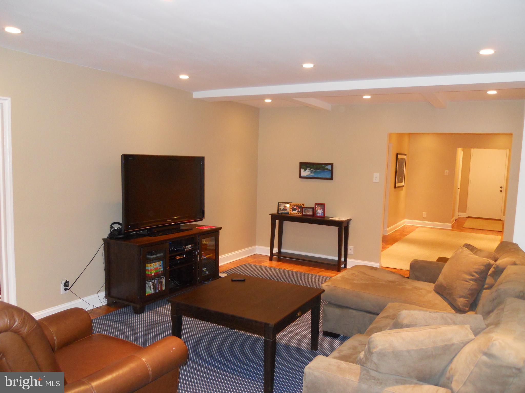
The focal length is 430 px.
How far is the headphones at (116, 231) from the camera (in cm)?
441.0
